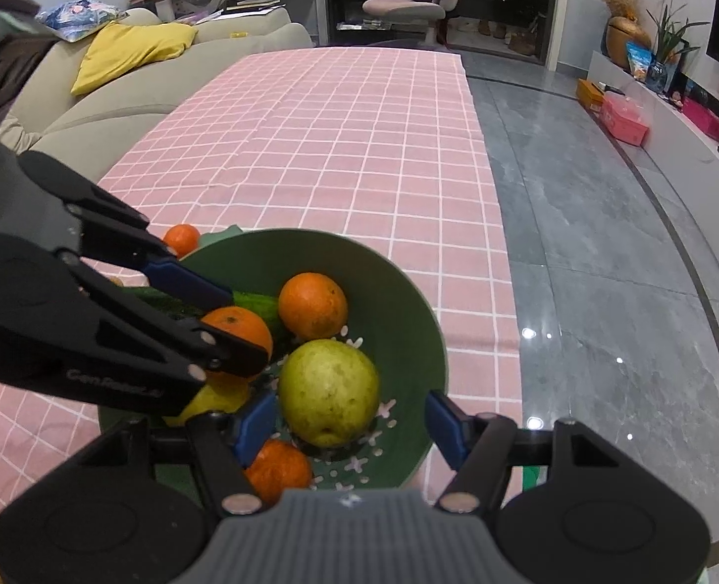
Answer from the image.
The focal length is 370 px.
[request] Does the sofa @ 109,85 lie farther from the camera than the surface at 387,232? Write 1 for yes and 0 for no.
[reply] 1
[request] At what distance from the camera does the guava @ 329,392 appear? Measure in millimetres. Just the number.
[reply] 194
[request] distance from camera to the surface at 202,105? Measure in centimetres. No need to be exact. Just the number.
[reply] 64
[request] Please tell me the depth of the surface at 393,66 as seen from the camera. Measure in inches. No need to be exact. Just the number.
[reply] 29
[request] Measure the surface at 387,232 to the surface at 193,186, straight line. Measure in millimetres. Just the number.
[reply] 266
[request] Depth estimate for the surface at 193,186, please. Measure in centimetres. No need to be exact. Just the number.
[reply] 44
